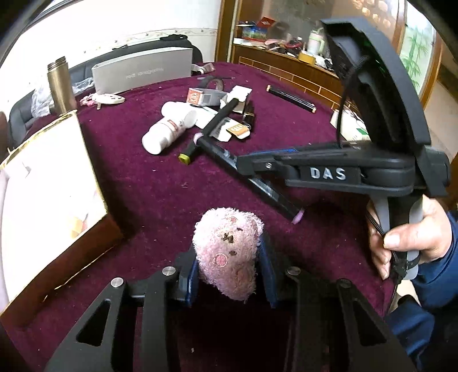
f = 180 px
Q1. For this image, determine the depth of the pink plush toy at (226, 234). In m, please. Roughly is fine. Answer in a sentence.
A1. From where the picture was taken, the pink plush toy at (226, 234) is about 0.10 metres away.

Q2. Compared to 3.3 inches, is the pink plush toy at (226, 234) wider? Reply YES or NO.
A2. NO

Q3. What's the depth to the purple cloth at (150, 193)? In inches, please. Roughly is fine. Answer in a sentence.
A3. From where the picture was taken, the purple cloth at (150, 193) is about 7 inches away.

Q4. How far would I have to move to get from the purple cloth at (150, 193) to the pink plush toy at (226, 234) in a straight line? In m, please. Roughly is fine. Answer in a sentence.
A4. The purple cloth at (150, 193) and the pink plush toy at (226, 234) are 0.11 metres apart.

